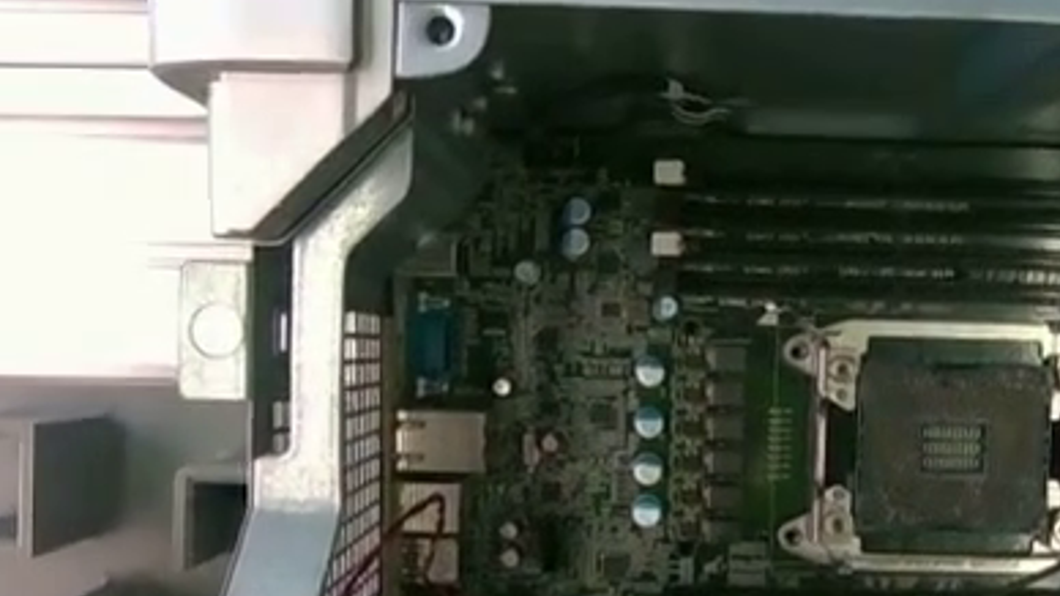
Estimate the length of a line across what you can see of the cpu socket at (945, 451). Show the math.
Real size ≈ 7.7 cm
Endpoints: (944, 573), (948, 322)
Size in the image = √((948 - 944)² + (573 - 322)²) = 251 px
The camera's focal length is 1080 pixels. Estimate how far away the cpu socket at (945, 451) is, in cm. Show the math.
Depth = focal length · real size / size in the image = 1080 · 7.7 / 251 = 33.1 cm
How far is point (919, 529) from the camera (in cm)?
32.8
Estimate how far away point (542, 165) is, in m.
0.324
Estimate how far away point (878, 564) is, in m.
0.330
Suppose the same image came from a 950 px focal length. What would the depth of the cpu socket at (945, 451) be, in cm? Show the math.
Depth = focal length · real size / size in the image = 950 · 7.7 / 251 = 29.1 cm
